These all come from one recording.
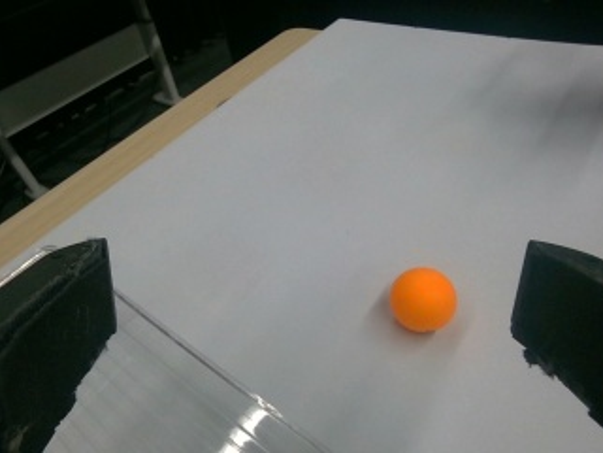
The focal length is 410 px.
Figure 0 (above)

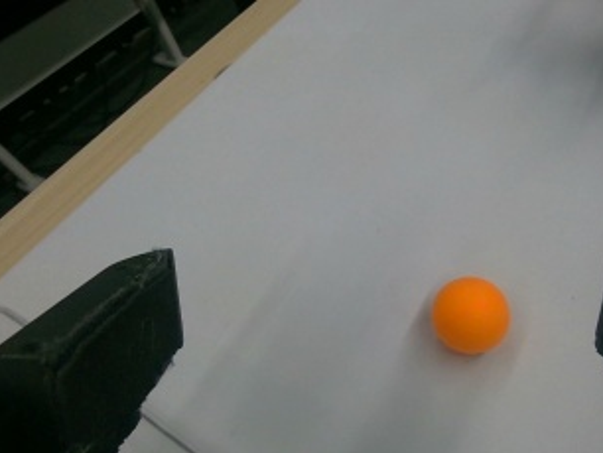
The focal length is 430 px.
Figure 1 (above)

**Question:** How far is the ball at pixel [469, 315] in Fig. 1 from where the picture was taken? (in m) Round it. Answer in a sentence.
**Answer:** The depth is 0.21 meters.

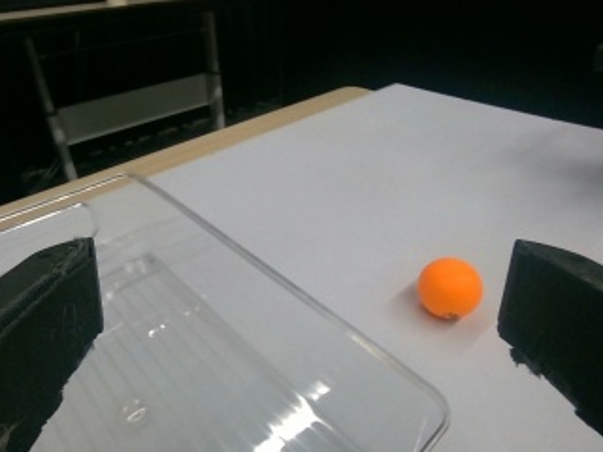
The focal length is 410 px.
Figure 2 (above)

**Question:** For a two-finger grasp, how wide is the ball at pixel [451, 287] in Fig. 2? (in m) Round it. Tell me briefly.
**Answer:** Somewhere near 0.04 meters.

